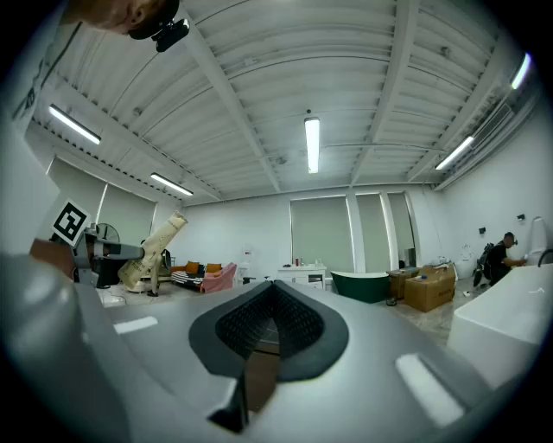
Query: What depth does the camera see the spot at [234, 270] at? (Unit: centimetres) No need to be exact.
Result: 255
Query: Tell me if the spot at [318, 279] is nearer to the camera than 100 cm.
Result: No
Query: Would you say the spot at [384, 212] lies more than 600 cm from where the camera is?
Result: No
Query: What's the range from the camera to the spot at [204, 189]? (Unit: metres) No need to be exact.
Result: 3.13
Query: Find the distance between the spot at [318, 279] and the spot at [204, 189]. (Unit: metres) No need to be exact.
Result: 3.38
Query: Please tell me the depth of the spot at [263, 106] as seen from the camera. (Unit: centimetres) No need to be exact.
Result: 136
